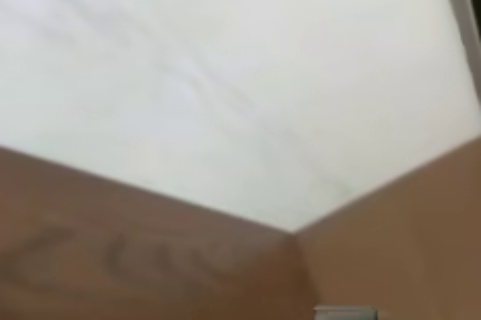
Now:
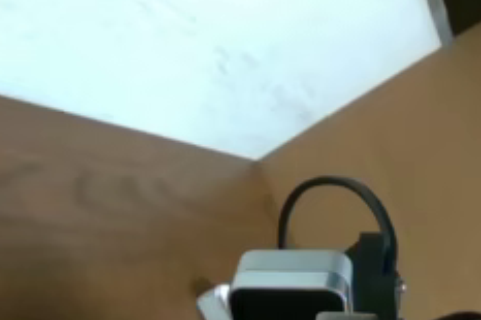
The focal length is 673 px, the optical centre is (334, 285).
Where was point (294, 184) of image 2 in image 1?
[329, 262]
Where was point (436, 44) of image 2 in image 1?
[480, 129]
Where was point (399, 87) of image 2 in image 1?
[441, 169]
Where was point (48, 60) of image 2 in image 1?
[95, 129]
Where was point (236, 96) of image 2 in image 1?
[278, 170]
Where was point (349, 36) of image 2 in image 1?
[396, 118]
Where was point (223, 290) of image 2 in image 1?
out of view
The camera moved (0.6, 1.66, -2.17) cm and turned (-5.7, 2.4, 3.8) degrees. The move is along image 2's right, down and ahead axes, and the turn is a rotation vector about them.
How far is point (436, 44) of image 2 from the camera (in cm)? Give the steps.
Same point in image 1: (480, 129)
Lens distortion: small
With the camera's turn undone = (480, 129) rotated by (5.7, -2.4, -3.8) degrees = (441, 49)
Parallax in x = 441 − 436 = 5 px, too small to triangulate
Estimated depth ≈ 100.7 cm
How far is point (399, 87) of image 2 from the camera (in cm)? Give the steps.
Same point in image 1: (441, 169)
Lens distortion: small
With the camera's turn undone = (441, 169) rotated by (5.7, -2.4, -3.8) degrees = (404, 93)
Parallax in y = 93 − 87 = 6 px, too small to triangulate
Estimated depth ≈ 105.8 cm
